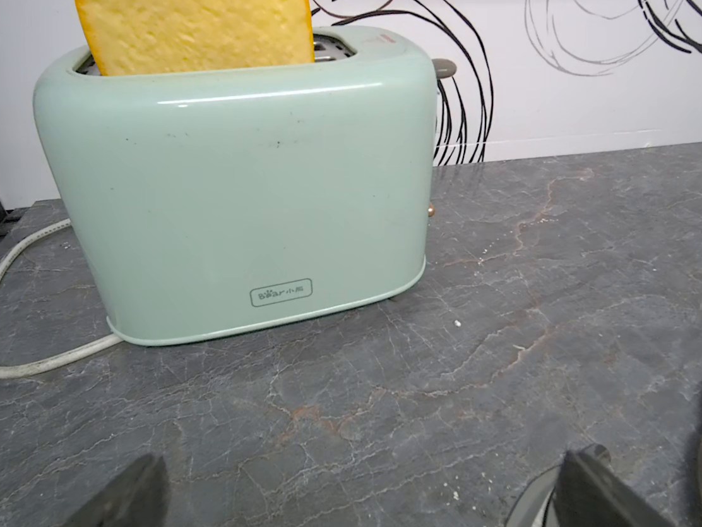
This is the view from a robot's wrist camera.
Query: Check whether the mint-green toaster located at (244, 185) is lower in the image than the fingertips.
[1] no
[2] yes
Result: [1] no
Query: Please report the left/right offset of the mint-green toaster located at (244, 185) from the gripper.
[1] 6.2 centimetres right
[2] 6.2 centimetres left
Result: [2] 6.2 centimetres left
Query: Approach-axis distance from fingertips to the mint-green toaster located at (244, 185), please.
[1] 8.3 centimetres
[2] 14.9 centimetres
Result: [2] 14.9 centimetres
